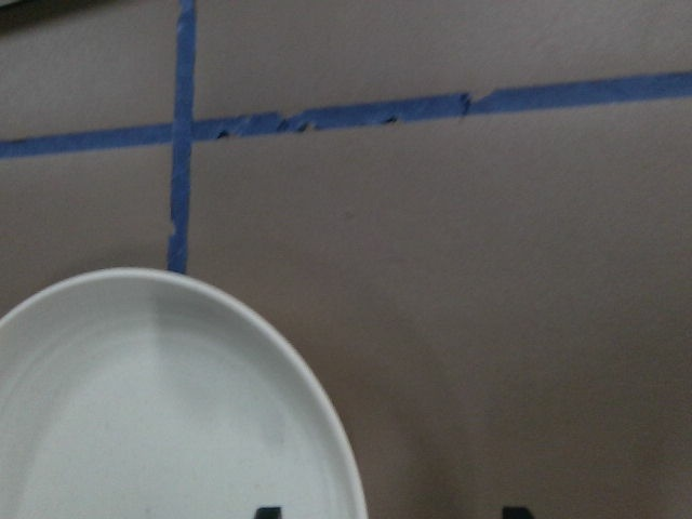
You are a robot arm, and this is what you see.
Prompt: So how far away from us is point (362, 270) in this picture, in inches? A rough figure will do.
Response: 8

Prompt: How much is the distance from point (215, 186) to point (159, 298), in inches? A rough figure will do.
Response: 2

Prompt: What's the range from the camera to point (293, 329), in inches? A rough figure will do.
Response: 8

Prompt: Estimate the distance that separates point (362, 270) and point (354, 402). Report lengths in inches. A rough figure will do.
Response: 2

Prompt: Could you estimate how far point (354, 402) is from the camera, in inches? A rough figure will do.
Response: 8

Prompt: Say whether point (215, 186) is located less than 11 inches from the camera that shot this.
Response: Yes

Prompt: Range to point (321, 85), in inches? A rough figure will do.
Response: 8

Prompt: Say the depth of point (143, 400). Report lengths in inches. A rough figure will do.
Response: 8

